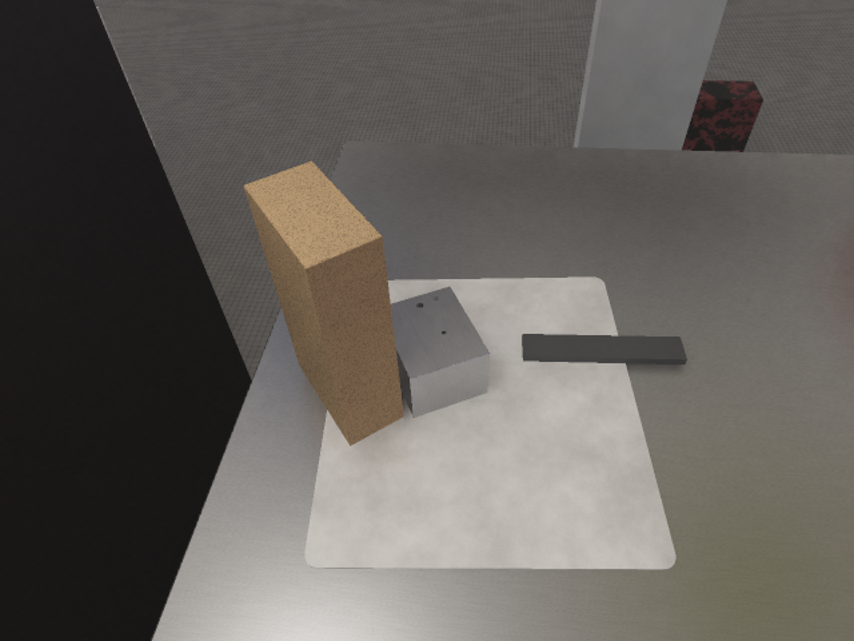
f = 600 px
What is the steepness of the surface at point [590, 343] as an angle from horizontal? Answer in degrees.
Approximately 0°.
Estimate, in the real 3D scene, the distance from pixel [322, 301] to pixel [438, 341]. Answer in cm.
Approximately 16.5 centimeters.
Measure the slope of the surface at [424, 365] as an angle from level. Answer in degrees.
Approximately 1°.
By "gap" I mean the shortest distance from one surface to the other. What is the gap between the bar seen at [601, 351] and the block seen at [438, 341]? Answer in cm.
Approximately 5.0 centimeters.
